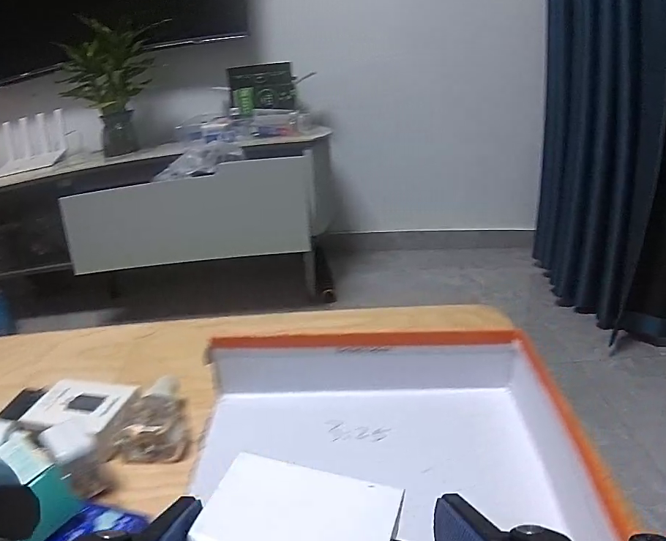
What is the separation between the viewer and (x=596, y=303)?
132.9 cm

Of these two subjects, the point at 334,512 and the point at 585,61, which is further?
the point at 585,61

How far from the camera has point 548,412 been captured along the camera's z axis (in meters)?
0.304

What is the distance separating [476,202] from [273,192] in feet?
2.584

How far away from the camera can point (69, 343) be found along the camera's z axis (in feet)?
1.616

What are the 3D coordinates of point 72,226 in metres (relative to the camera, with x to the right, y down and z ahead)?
(-0.613, -0.125, 1.198)

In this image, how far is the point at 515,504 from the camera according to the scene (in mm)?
275

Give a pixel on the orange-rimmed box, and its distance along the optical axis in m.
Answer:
(568, 420), 0.280 m

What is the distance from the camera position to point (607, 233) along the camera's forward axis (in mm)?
1231

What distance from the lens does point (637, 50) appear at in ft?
3.349

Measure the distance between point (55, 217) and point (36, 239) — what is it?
0.300ft

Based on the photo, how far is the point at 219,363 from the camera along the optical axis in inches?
15.15

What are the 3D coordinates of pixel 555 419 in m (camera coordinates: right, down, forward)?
(0.131, 0.082, 0.291)

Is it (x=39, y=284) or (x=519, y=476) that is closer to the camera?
(x=519, y=476)

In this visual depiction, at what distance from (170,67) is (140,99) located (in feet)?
0.432

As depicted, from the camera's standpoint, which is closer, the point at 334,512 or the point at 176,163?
the point at 334,512

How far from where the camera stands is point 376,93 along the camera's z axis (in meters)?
1.591

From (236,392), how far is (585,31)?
4.131 feet
